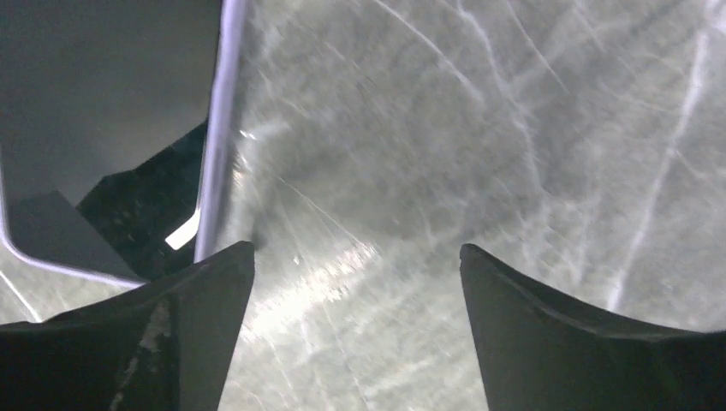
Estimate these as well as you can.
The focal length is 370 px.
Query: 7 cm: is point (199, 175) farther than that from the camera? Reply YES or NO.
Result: YES.
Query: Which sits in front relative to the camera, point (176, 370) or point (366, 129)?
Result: Point (176, 370).
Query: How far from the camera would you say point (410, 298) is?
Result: 16.9 cm.
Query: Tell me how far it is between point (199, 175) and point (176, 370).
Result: 7.6 cm.
